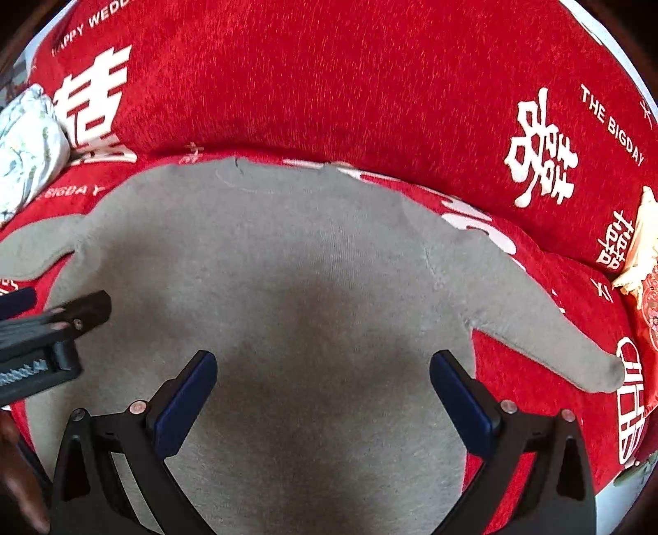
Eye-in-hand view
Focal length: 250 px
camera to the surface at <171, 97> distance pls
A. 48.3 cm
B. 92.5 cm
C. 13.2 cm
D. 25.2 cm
D
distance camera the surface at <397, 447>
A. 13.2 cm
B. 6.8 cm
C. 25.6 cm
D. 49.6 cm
A
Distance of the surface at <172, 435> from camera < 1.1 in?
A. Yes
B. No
B
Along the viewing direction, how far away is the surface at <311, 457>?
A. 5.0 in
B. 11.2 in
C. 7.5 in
A
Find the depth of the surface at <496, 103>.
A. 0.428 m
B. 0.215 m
B
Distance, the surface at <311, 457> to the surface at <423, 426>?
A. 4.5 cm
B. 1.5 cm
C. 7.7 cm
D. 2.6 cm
C
